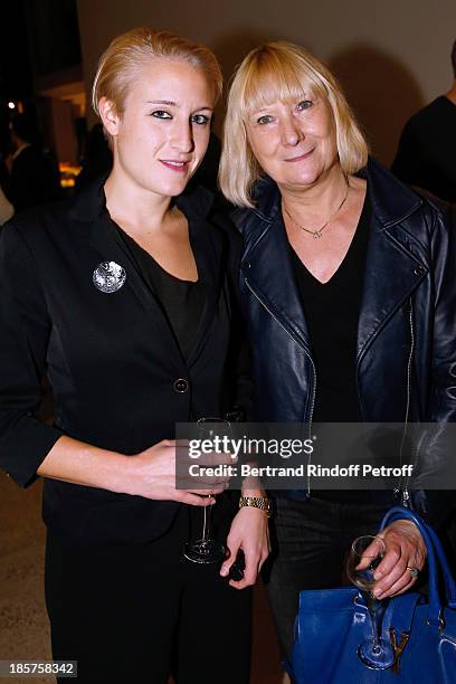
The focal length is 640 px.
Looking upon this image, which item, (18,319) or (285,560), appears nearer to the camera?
(18,319)

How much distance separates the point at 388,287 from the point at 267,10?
3.66 m

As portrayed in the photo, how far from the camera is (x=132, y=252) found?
1349 mm

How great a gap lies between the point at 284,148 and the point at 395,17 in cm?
265

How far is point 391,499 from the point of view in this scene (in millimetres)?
1614

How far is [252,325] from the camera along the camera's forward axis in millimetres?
1611

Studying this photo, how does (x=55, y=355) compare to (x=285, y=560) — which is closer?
(x=55, y=355)

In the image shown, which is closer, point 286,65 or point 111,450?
point 111,450

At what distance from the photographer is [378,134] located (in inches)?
155

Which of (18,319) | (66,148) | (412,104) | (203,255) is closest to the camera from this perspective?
(18,319)

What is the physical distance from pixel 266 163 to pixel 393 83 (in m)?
2.55

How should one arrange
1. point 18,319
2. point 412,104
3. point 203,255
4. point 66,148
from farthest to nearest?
point 66,148, point 412,104, point 203,255, point 18,319

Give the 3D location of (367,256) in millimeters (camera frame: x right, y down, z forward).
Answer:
(338, -208, 1552)

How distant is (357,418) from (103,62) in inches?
39.3

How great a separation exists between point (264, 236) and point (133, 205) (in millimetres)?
387

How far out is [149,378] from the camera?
4.29 feet

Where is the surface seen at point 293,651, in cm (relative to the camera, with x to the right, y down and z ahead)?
(14, 68, 142)

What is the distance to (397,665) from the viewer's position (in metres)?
1.25

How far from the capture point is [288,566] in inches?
65.4

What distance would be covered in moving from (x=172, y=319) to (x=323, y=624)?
721 mm

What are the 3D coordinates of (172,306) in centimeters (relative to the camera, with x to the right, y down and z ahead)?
(-12, -8, 136)

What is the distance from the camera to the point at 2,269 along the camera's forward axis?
1233 millimetres

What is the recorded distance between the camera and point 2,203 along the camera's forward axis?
332cm
